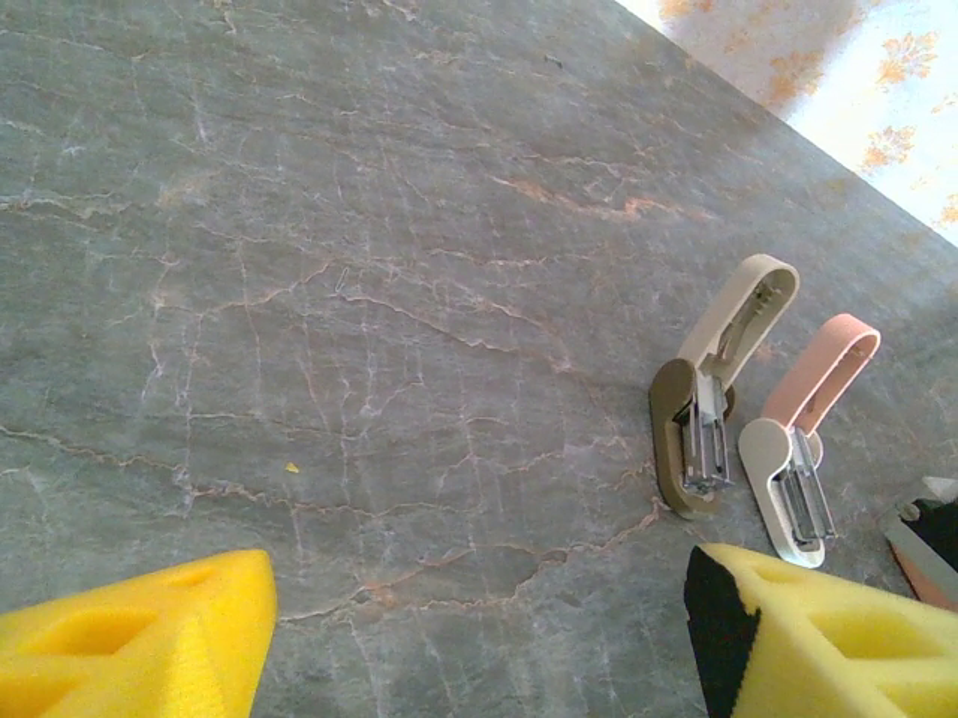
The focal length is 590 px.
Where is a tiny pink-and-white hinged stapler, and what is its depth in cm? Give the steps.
Pixel: (780, 445)
Edges: (773, 544), (825, 324)
Apparent size = √((825 − 773)² + (544 − 324)²) = 226 px
True size ≈ 9.9 cm
Distance = focal length × true size / apparent size = 590 × 9.9 / 226 = 25.8 cm
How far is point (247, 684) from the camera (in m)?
0.086
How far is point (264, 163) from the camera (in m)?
0.218
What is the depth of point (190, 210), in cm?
19.3
